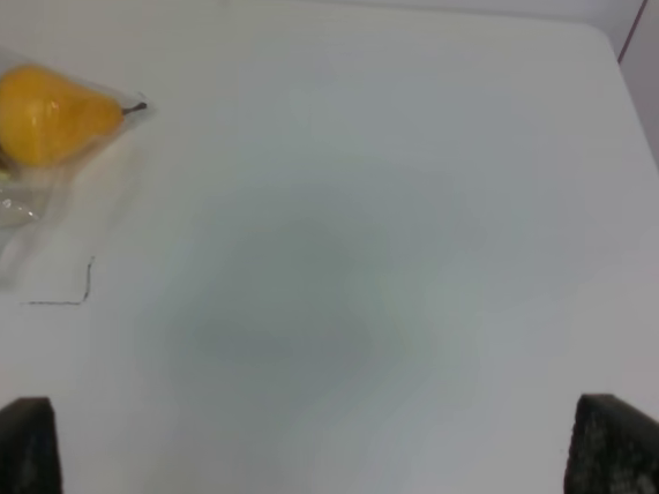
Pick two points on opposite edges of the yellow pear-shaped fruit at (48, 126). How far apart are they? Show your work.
True span ≈ 7.2 cm
Edges: (30, 167), (70, 78)
Apparent span = √((70 - 30)² + (167 - 78)²) = 98 px
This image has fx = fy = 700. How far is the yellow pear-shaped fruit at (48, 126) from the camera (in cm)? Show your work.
Depth = focal length × true span / apparent span = 700 × 7.2 / 98 = 51.4 cm
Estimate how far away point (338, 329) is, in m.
0.458
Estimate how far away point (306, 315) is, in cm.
46.5
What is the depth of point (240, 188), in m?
0.541
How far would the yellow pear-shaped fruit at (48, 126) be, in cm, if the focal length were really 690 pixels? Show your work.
Depth = focal length × true span / apparent span = 690 × 7.2 / 98 = 50.7 cm
